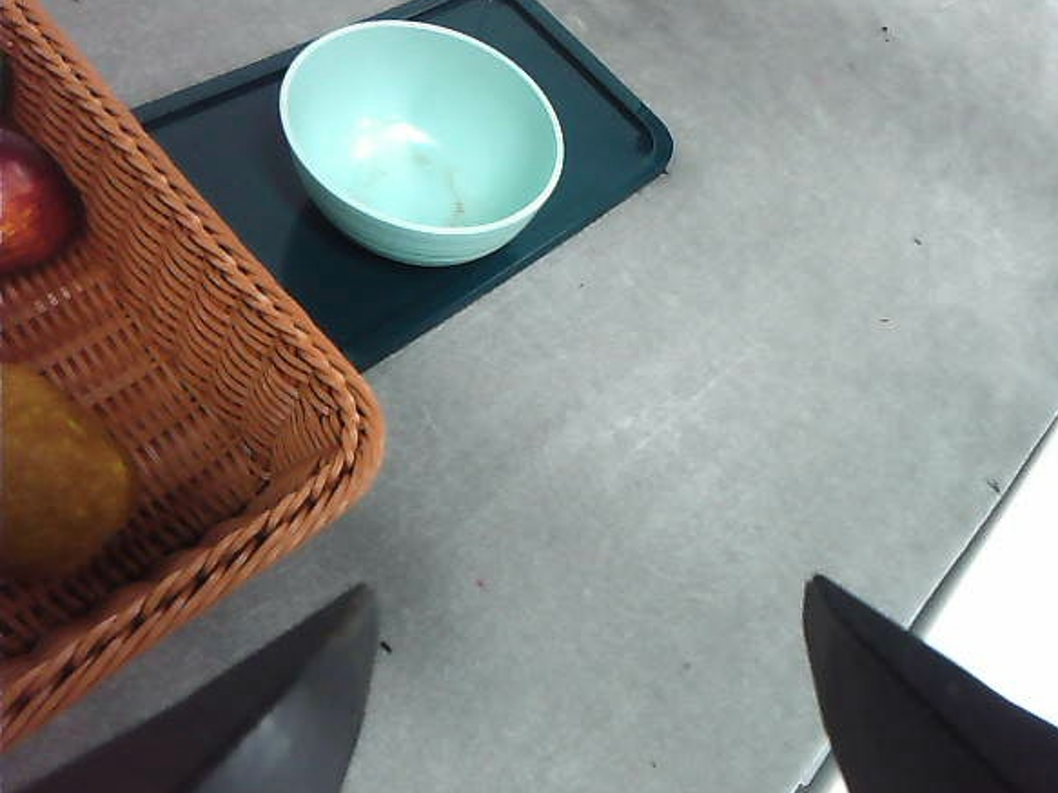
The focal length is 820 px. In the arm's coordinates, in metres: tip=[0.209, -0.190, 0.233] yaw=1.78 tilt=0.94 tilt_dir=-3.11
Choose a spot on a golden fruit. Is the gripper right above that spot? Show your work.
Golden fruit: at (55, 487)
Where the gripper would land: (456, 792)
Error right in the image ≈ -0.137 m
Error up in the image ≈ 0.074 m
Image right, in the arm's axes = (cos(yaw), sin(yaw)) = (cos(1.78), sin(1.78)) = (-0.208, 0.978)
Image up, in the arm's axes = (-sin(yaw), cos(yaw)) = (-0.978, -0.208)
Move = error right * image right + error up * image up = -0.137 * (-0.208, 0.978) + 0.074 * (-0.978, -0.208) = (-0.044, -0.149) m
Goal = tip + move = (0.209, -0.190) + (-0.044, -0.149) = (0.165, -0.339) m
Distance to move = sqrt((-0.044)^2 + (-0.149)^2) = 0.155 m
Lined up (within 0.02 m)? 0.155 >= 0.02, so no
